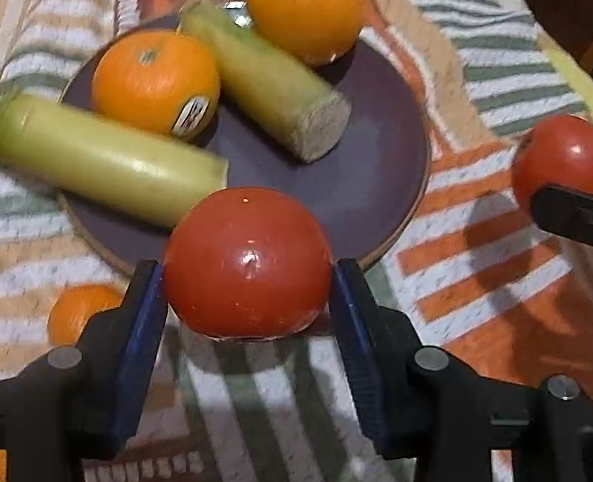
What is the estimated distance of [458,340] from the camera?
198 millimetres

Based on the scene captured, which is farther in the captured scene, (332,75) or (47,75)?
(332,75)

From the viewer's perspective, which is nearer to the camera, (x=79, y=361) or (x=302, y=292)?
(x=79, y=361)

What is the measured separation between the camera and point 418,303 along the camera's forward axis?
20.4cm

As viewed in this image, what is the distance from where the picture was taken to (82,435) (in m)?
0.066

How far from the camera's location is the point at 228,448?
0.160 m

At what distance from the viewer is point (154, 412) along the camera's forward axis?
162mm

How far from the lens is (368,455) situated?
166 mm

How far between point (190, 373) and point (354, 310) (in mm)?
99

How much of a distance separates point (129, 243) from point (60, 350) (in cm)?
10.8

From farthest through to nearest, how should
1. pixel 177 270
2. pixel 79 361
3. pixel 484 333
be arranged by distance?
pixel 484 333 > pixel 177 270 > pixel 79 361

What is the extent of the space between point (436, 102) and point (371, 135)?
2.79 inches

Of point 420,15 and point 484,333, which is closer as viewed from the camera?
point 484,333

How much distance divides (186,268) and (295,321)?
30mm

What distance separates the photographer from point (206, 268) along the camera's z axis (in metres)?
0.107

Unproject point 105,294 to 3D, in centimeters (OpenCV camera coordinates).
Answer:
(-6.9, 2.2, 15.7)

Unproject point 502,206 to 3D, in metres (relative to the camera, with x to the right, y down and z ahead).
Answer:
(0.117, -0.016, 0.240)

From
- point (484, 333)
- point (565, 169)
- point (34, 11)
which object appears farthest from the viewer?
point (34, 11)

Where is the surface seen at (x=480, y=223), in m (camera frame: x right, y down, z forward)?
(0.099, -0.006, 0.231)

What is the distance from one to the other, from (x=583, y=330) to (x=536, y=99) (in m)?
0.182

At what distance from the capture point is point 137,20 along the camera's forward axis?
25.2 centimetres

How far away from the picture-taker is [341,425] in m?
0.173

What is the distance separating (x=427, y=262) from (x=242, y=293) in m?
0.130
